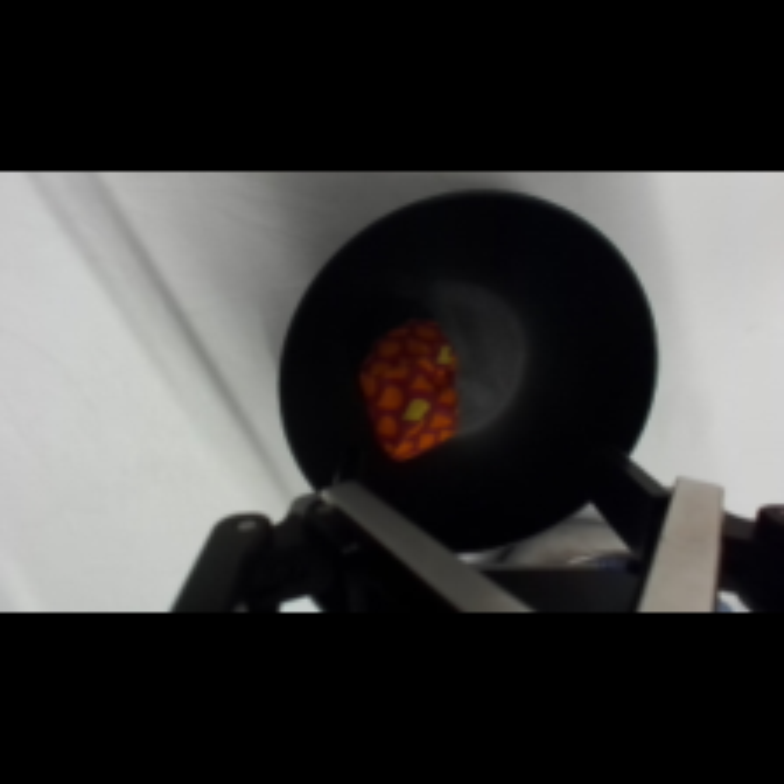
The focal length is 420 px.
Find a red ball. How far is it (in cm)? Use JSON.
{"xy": [411, 390], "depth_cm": 23.1}
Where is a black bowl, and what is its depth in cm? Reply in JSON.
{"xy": [579, 316], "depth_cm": 21.8}
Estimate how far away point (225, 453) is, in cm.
26.3
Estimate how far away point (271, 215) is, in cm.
22.4
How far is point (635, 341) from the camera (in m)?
0.20
